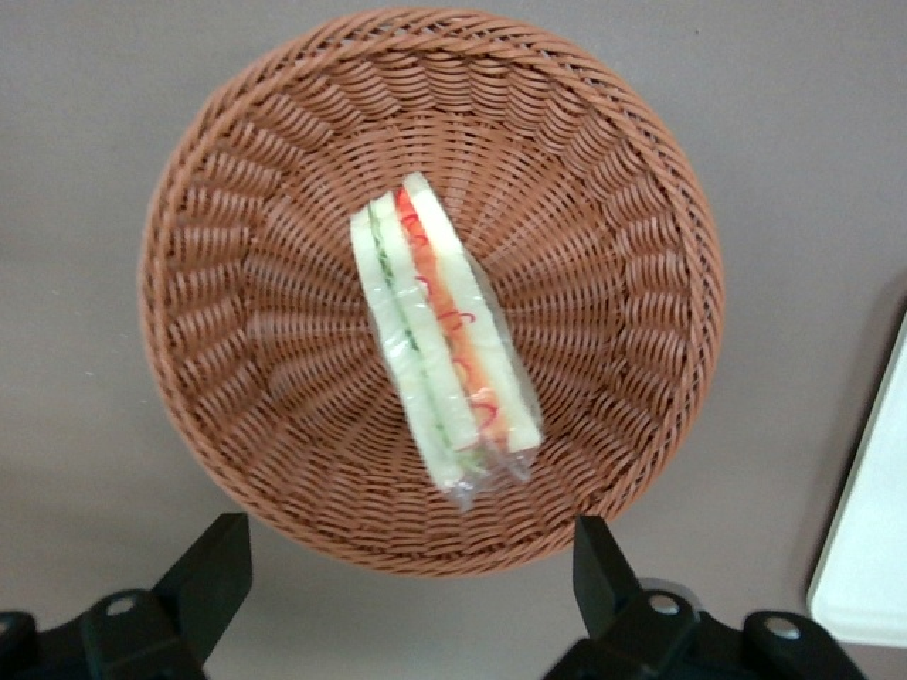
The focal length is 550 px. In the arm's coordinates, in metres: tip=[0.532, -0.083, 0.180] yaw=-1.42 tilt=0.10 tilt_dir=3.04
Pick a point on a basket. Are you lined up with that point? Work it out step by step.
Basket: at (228, 170)
Going straight down, the gripper lands at: (429, 443)
Error right in the image ≈ -0.102 m
Error up in the image ≈ 0.109 m
Image right, in the arm's axes = (cos(yaw), sin(yaw)) = (cos(-1.42), sin(-1.42)) = (0.150, -0.989)
Image up, in the arm's axes = (-sin(yaw), cos(yaw)) = (0.989, 0.150)
Move = error right × image right + error up × image up = -0.102 × (0.150, -0.989) + 0.109 × (0.989, 0.150) = (0.093, 0.117) m
New position = tip + move = (0.532, -0.083) + (0.093, 0.117) = (0.625, 0.034) m
Distance to move = √(0.093² + 0.117²) = 0.149 m
Lined up (within 0.02 m)? 0.149 ≥ 0.02, so no
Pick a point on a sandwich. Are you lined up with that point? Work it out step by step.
Sandwich: at (447, 339)
Going straight down, the gripper lands at: (429, 443)
Error right in the image ≈ 0.007 m
Error up in the image ≈ 0.036 m
Image right, in the arm's axes = (cos(yaw), sin(yaw)) = (cos(-1.42), sin(-1.42)) = (0.150, -0.989)
Image up, in the arm's axes = (-sin(yaw), cos(yaw)) = (0.989, 0.150)
Move = error right × image right + error up × image up = 0.007 × (0.150, -0.989) + 0.036 × (0.989, 0.150) = (0.037, -0.002) m
New position = tip + move = (0.532, -0.083) + (0.037, -0.002) = (0.569, -0.085) m
Distance to move = √(0.037² + (-0.002)²) = 0.037 m
Lined up (within 0.02 m)? 0.037 ≥ 0.02, so no
